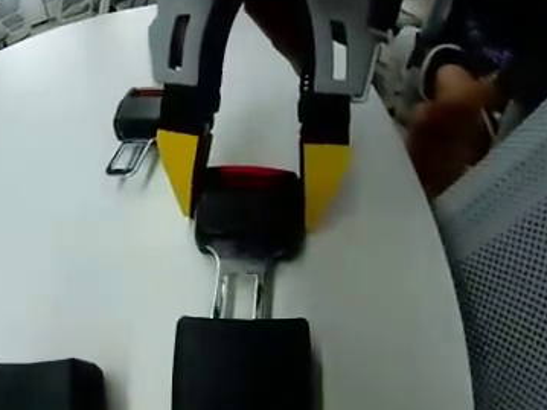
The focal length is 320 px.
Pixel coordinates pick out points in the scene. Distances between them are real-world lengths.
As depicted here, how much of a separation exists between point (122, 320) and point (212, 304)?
0.150 ft

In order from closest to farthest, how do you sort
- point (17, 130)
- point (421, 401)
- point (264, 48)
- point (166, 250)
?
point (421, 401), point (166, 250), point (17, 130), point (264, 48)

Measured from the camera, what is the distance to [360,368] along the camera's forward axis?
5.19 inches

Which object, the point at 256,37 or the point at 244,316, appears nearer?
the point at 244,316

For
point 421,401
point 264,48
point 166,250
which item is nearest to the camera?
point 421,401

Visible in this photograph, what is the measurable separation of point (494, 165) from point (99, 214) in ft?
0.803

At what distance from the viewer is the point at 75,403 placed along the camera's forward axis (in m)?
0.087

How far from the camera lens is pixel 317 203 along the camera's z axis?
164 millimetres

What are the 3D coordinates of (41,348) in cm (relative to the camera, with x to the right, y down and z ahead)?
(-11.6, 6.8, 12.0)

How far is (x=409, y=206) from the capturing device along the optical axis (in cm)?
19.6

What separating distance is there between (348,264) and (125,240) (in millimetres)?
121

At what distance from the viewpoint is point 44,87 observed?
0.281 meters

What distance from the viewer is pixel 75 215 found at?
172mm

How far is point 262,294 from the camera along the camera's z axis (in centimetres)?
14.9

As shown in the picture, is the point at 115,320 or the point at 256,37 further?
the point at 256,37

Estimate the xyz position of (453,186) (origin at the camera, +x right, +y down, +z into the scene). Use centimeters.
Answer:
(12.8, -1.8, 20.5)

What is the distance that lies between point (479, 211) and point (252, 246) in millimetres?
146

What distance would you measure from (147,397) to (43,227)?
0.413ft

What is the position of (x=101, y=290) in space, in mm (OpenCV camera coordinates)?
(-88, 41, 144)

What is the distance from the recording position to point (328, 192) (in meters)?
0.161

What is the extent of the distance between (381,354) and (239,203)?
0.101 meters

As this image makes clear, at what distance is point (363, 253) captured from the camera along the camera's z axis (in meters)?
0.171
